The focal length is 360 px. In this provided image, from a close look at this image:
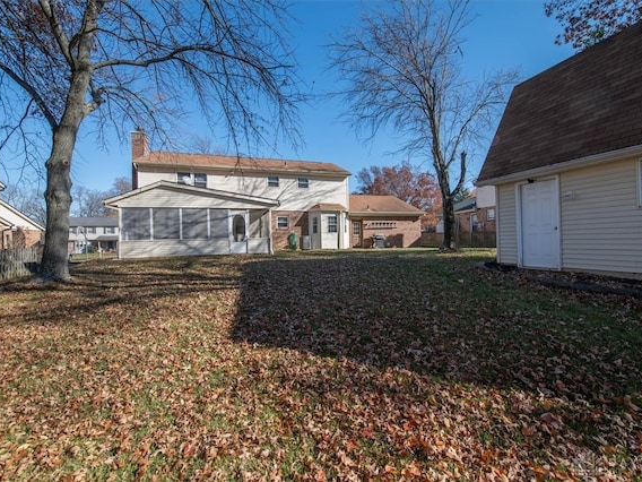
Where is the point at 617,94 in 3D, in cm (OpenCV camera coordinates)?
(667, -329, 777)

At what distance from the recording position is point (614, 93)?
788 centimetres

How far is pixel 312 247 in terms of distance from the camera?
77.0ft

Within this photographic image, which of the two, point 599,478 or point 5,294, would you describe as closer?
point 599,478

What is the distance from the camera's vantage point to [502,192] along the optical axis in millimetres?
10030

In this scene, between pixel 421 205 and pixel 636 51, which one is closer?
pixel 636 51

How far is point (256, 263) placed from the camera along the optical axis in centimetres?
1275

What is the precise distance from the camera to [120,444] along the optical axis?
120 inches

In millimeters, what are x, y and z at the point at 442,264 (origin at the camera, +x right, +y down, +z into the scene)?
(3760, 715, 10872)

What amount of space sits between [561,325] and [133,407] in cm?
559

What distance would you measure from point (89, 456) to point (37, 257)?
1247 centimetres

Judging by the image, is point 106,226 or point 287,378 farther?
point 106,226

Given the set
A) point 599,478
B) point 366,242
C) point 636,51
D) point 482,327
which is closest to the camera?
point 599,478

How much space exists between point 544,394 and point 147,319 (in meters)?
5.72

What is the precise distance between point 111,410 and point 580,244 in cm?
932

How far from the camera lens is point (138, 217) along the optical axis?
1704 cm

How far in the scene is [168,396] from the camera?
3.75 metres

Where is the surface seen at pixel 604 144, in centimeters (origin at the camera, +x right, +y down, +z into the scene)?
(594, -203, 726)

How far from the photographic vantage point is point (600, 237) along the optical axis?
24.9 ft

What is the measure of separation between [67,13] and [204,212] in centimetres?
1022

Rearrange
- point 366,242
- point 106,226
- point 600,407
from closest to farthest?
point 600,407 < point 366,242 < point 106,226

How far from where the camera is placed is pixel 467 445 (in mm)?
2935

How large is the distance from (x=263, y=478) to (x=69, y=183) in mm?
10028
